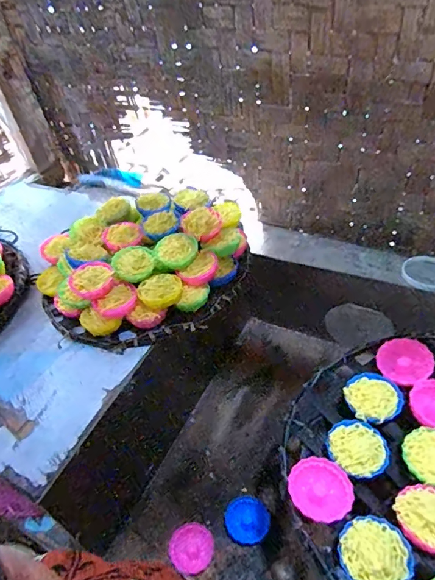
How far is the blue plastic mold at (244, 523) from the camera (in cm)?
62.2
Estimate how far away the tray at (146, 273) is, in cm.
66.7
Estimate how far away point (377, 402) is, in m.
0.492
